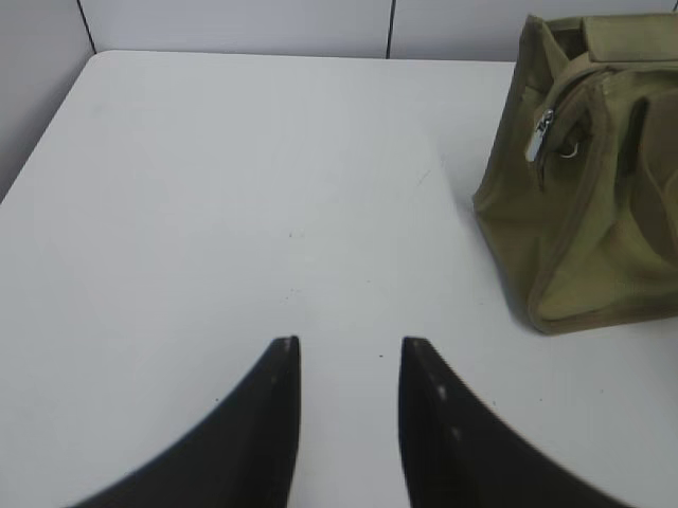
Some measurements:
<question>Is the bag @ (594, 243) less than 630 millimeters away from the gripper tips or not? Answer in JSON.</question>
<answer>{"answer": true}</answer>
